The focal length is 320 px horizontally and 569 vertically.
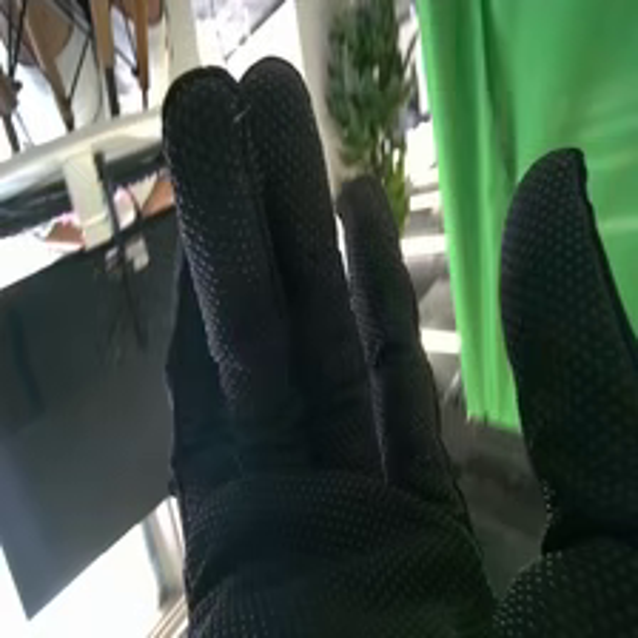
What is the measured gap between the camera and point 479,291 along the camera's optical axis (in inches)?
54.55

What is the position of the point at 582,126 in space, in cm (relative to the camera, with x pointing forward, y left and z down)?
(103.3, -84.3, -34.7)

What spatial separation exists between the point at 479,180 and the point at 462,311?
12.69 inches

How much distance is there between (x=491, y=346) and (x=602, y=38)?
0.694 meters

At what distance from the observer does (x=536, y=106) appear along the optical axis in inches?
44.68

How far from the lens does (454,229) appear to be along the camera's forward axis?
1.394 m

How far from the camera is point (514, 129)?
1209mm

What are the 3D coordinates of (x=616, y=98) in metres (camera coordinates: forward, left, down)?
(0.951, -0.876, -0.366)

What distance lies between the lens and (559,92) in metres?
1.066

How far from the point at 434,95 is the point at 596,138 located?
55.0 centimetres

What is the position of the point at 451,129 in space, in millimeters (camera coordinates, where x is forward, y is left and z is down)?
(1321, -533, -434)

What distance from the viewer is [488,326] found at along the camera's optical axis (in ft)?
4.525

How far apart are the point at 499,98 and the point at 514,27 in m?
0.142

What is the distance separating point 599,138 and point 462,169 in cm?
44.0

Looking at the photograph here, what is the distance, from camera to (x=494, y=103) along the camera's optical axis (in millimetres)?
1246

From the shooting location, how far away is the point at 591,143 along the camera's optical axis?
40.23 inches

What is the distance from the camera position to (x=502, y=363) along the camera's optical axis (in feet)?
4.450
